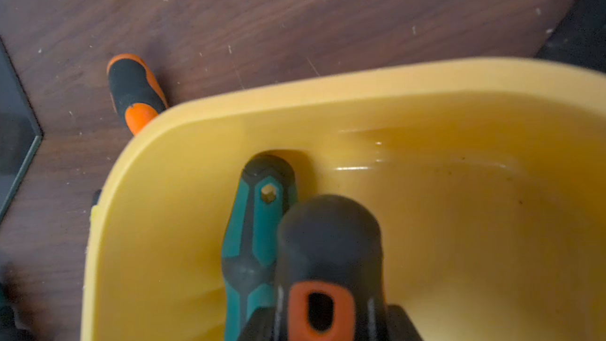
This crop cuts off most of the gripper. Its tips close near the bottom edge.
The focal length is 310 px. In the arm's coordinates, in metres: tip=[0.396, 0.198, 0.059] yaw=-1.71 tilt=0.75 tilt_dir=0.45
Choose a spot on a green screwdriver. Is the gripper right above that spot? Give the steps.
Green screwdriver: pixel (252, 248)
Where the gripper would land: (331, 328)
Offset right in the image ≈ -0.033 m
Offset up in the image ≈ 0.019 m
Image right, in the arm's axes = (cos(yaw), sin(yaw)) = (cos(-1.71), sin(-1.71)) = (-0.139, -0.990)
Image up, in the arm's axes = (-sin(yaw), cos(yaw)) = (0.990, -0.139)
Move = offset right · image right + offset up · image up = -0.033 · (-0.139, -0.990) + 0.019 · (0.990, -0.139) = (0.023, 0.030) m
Target = tip + move = (0.396, 0.198) + (0.023, 0.030) = (0.419, 0.228) m
Length of the move = √(0.023² + 0.030²) = 0.038 m
Lined up (within 0.02 m)? 0.038 ≥ 0.02, so no
